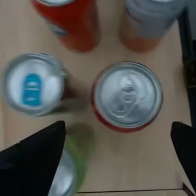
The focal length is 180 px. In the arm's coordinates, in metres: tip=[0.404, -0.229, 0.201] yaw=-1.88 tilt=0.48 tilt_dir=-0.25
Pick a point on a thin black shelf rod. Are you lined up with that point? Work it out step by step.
Thin black shelf rod: at (184, 54)
Where the gripper would land: (118, 128)
Gap right in the image ≈ 0.125 m
Gap up in the image ≈ 0.124 m
Image right, in the arm's axes = (cos(yaw), sin(yaw)) = (cos(-1.88), sin(-1.88)) = (-0.304, -0.953)
Image up, in the arm's axes = (-sin(yaw), cos(yaw)) = (0.953, -0.304)
Move = gap right × image right + gap up × image up = 0.125 × (-0.304, -0.953) + 0.124 × (0.953, -0.304) = (0.080, -0.157) m
New position = tip + move = (0.404, -0.229) + (0.080, -0.157) = (0.484, -0.386) m
Length of the move = √(0.080² + (-0.157)²) = 0.176 m
Lined up (within 0.02 m)? 0.176 ≥ 0.02, so no
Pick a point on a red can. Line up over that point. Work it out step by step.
Red can: at (127, 97)
Where the gripper would land: (118, 128)
Gap right in the image ≈ 0.007 m
Gap up in the image ≈ 0.026 m
Image right, in the arm's axes = (cos(yaw), sin(yaw)) = (cos(-1.88), sin(-1.88)) = (-0.304, -0.953)
Image up, in the arm's axes = (-sin(yaw), cos(yaw)) = (0.953, -0.304)
Move = gap right × image right + gap up × image up = 0.007 × (-0.304, -0.953) + 0.026 × (0.953, -0.304) = (0.023, -0.015) m
New position = tip + move = (0.404, -0.229) + (0.023, -0.015) = (0.427, -0.244) m
Length of the move = √(0.023² + (-0.015)²) = 0.027 m
Already lined up (within 0.02 m)? 0.027 ≥ 0.02, so no
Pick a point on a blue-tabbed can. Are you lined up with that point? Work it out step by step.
Blue-tabbed can: at (32, 84)
Where the gripper would land: (118, 128)
Gap right in the image ≈ -0.068 m
Gap up in the image ≈ 0.035 m
Image right, in the arm's axes = (cos(yaw), sin(yaw)) = (cos(-1.88), sin(-1.88)) = (-0.304, -0.953)
Image up, in the arm's axes = (-sin(yaw), cos(yaw)) = (0.953, -0.304)
Move = gap right × image right + gap up × image up = -0.068 × (-0.304, -0.953) + 0.035 × (0.953, -0.304) = (0.054, 0.054) m
New position = tip + move = (0.404, -0.229) + (0.054, 0.054) = (0.458, -0.175) m
Length of the move = √(0.054² + 0.054²) = 0.076 m
Lined up (within 0.02 m)? 0.076 ≥ 0.02, so no
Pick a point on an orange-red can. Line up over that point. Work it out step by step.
Orange-red can: at (67, 22)
Where the gripper would land: (118, 128)
Gap right in the image ≈ -0.048 m
Gap up in the image ≈ 0.103 m
Image right, in the arm's axes = (cos(yaw), sin(yaw)) = (cos(-1.88), sin(-1.88)) = (-0.304, -0.953)
Image up, in the arm's axes = (-sin(yaw), cos(yaw)) = (0.953, -0.304)
Move = gap right × image right + gap up × image up = -0.048 × (-0.304, -0.953) + 0.103 × (0.953, -0.304) = (0.113, 0.014) m
New position = tip + move = (0.404, -0.229) + (0.113, 0.014) = (0.517, -0.215) m
Length of the move = √(0.113² + 0.014²) = 0.114 m
Already lined up (within 0.02 m)? 0.114 ≥ 0.02, so no
